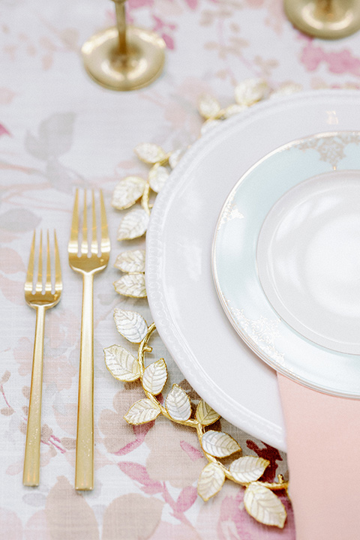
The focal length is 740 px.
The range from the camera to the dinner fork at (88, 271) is 48 cm.
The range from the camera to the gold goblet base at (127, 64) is 54 cm.
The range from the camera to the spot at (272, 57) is 55 cm.
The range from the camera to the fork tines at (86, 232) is 49 cm.
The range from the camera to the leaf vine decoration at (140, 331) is 46 cm.
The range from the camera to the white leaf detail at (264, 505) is 42 cm.
